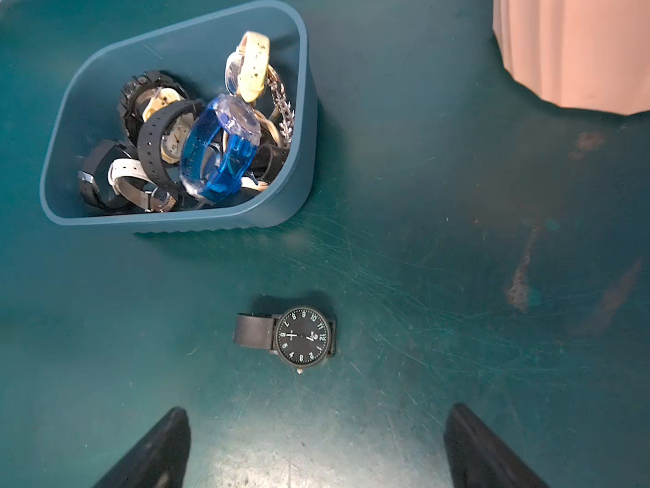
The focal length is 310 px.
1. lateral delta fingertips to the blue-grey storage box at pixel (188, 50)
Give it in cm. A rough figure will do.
My estimate is 11 cm to the left.
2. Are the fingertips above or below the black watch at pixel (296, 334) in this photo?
In the photo, the fingertips are below the black watch at pixel (296, 334).
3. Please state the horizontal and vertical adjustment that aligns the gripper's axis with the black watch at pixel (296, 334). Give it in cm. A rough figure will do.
Move the gripper 1 cm to the left and 6 cm down.
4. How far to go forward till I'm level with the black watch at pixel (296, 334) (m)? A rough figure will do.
0.11 m from the fingertips.
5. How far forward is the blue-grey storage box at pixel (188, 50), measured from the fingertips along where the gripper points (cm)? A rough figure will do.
About 26 cm, forward only.
